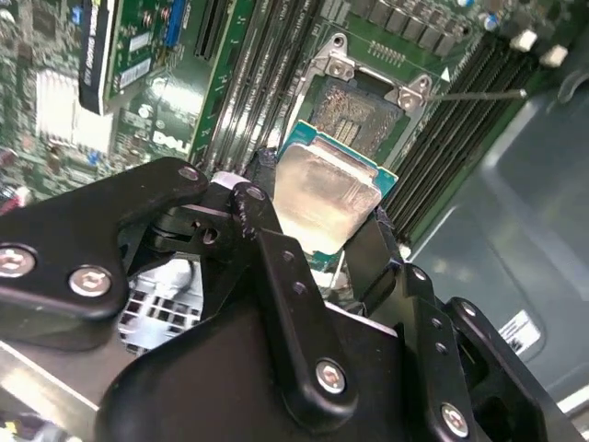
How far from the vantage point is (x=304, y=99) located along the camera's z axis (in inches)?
8.65

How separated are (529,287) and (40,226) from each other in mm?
199

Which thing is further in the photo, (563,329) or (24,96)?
(24,96)

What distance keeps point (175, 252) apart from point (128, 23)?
3.98 inches

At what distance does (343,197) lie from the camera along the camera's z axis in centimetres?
14.2

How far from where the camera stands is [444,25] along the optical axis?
195 mm

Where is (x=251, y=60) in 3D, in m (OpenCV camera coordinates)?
(-0.023, -0.090, 0.207)

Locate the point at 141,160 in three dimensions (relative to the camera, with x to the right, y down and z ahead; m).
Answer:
(-0.103, -0.040, 0.246)

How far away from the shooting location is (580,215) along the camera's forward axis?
0.545 ft

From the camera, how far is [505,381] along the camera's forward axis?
0.300 feet

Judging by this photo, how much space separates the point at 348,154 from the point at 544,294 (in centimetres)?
11.8

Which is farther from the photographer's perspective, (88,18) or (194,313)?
(194,313)

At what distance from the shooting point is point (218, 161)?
9.50 inches

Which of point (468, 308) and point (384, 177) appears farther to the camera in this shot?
point (384, 177)

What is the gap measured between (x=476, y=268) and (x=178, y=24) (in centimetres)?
21.8

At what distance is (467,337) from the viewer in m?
0.10

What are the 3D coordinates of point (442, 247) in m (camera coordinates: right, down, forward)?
(0.103, 0.019, 0.252)

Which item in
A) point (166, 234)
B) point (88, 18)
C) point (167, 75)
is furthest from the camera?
point (167, 75)

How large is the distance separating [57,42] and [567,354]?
0.972 ft

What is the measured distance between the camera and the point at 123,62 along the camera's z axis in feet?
0.50

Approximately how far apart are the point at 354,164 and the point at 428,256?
0.507 feet

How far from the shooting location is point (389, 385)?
7.6 centimetres

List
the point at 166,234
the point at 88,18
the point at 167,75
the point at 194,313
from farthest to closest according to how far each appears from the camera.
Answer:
the point at 194,313
the point at 167,75
the point at 88,18
the point at 166,234
